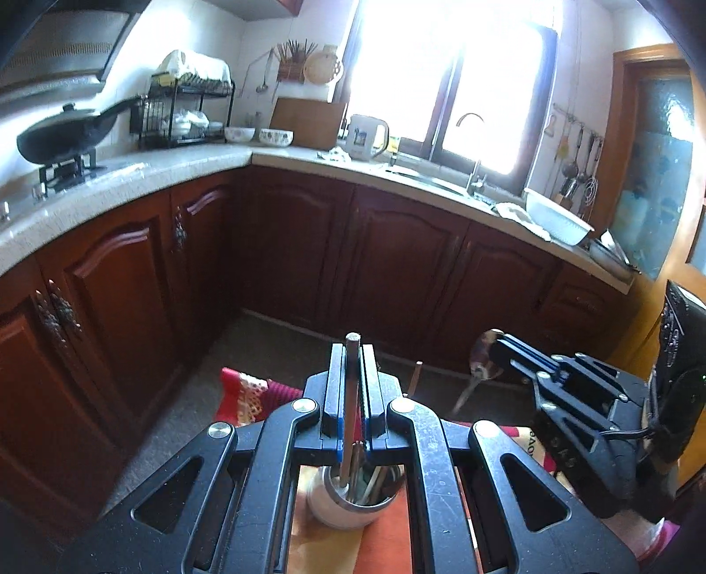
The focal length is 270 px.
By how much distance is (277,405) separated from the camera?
1.235ft

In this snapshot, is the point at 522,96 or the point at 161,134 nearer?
the point at 161,134

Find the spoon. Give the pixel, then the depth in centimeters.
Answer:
[481,358], 17.3 centimeters

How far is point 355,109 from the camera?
127.1 centimetres

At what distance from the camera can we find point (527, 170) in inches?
45.68

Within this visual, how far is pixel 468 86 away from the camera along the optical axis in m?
1.026

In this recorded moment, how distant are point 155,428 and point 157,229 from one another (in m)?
0.652

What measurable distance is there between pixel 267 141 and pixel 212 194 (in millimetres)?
442

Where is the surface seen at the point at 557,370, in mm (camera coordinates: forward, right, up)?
(132, 135, -53)

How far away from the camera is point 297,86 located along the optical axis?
114.9 centimetres

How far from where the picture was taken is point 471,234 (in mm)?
852

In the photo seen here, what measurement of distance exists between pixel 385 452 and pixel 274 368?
1066mm

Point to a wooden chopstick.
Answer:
[352, 398]

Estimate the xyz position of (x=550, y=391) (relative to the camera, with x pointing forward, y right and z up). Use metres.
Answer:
(0.112, 0.110, -0.056)

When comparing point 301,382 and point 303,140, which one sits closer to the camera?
point 301,382

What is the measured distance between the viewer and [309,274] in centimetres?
106.3

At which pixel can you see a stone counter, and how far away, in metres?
(133, 177), 0.408 metres

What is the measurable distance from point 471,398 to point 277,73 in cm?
193.7

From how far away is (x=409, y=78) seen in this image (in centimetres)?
111.1

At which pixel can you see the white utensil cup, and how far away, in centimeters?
(347,507), 21.0 centimeters
